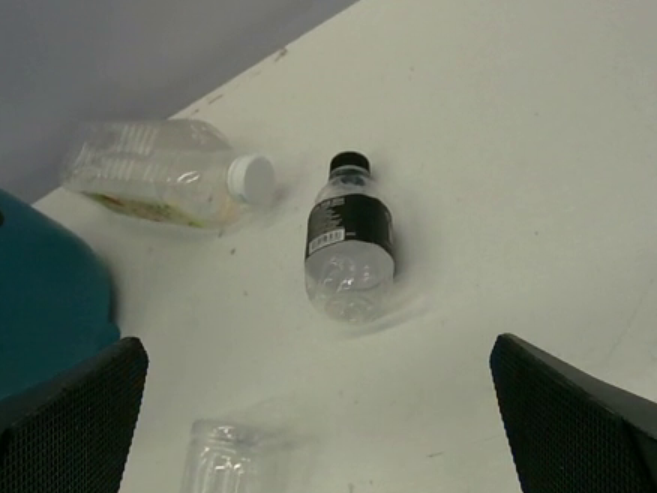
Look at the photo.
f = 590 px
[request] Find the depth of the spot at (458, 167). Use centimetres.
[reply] 44.3 centimetres.
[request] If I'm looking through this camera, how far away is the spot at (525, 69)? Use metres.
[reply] 0.448 metres.
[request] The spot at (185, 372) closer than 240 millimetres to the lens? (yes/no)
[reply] No.
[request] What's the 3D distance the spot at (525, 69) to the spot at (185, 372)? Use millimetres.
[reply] 363 millimetres.
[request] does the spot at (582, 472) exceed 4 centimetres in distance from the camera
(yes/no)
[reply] Yes.
